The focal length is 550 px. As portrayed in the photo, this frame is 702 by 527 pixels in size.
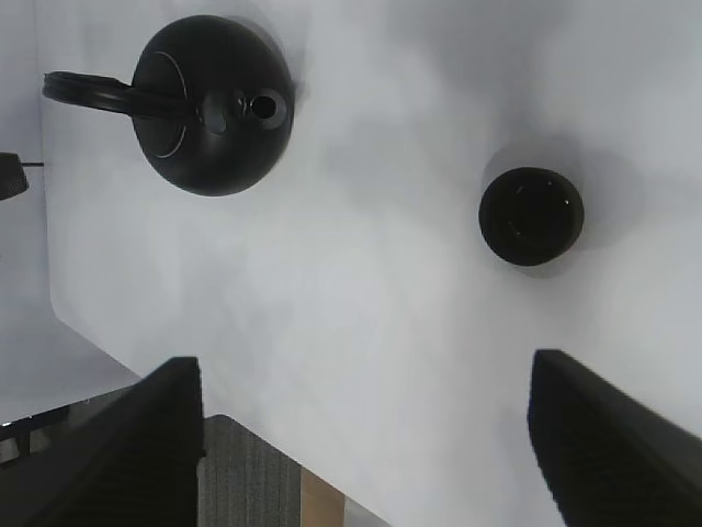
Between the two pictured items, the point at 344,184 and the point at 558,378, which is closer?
the point at 558,378

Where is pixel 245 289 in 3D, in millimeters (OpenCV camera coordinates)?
(-94, 40, 487)

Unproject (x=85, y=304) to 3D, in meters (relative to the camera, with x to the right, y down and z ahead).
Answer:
(-0.335, 0.075, 0.696)

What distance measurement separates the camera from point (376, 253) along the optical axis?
15.32 inches

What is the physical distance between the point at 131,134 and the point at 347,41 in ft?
1.020

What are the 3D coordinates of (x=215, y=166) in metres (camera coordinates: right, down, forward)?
(-0.101, -0.058, 0.410)

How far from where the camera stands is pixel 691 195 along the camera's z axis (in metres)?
0.264

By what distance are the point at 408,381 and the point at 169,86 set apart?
26.7 cm

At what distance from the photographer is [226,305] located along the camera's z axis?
506 mm

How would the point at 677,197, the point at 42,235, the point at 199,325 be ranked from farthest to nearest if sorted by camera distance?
the point at 42,235
the point at 199,325
the point at 677,197

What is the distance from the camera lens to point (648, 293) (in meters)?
0.278

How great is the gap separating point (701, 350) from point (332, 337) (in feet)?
0.789

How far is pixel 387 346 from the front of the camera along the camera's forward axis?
1.271 ft

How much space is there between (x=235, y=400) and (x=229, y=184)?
0.204 metres

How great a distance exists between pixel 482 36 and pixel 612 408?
0.284 metres

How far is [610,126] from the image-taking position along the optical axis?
28.5 cm

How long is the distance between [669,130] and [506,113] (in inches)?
3.36

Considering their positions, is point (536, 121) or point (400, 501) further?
point (400, 501)

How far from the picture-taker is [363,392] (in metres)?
0.405

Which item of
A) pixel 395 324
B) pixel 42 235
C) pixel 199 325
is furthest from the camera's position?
pixel 42 235

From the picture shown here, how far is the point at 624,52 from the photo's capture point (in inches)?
11.00

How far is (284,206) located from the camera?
1.468 feet

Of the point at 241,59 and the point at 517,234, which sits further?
the point at 241,59
